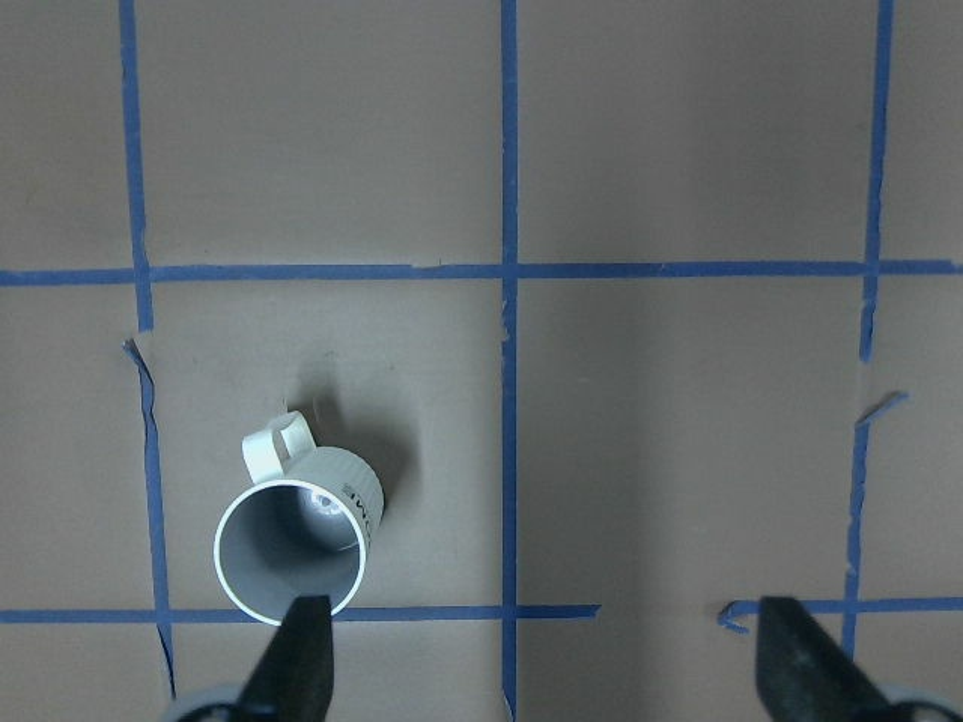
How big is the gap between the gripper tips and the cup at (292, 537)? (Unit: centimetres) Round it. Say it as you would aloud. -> Thirty-two centimetres
